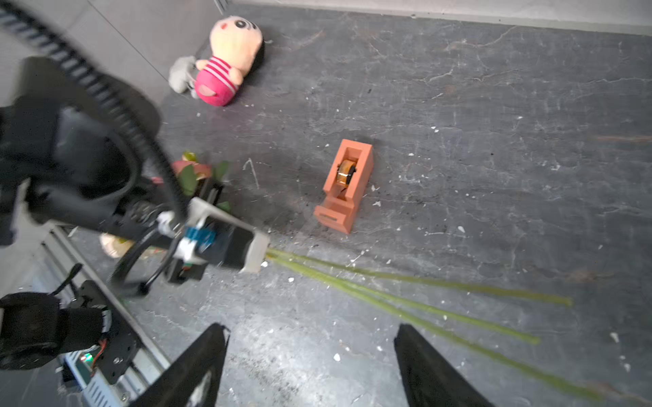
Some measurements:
### Can you tell how far the spot at pixel x=244, y=364 is from the camera? Give it in centimetres. No need to be exact.
roughly 32cm

### What's the range from the camera to the spot at pixel x=303, y=342? Give it in centimetres. No need to be exact.
roughly 31cm

### How far does the spot at pixel x=343, y=36 sit from the spot at pixel x=496, y=12? Give it in centimetres. No need to be exact.
roughly 27cm

### Is the spot at pixel x=315, y=365 out past 51cm from the camera? (Y/N)
N

### Check if the spot at pixel x=343, y=36 is closer to camera than the spot at pixel x=524, y=50. (Y/N)
N

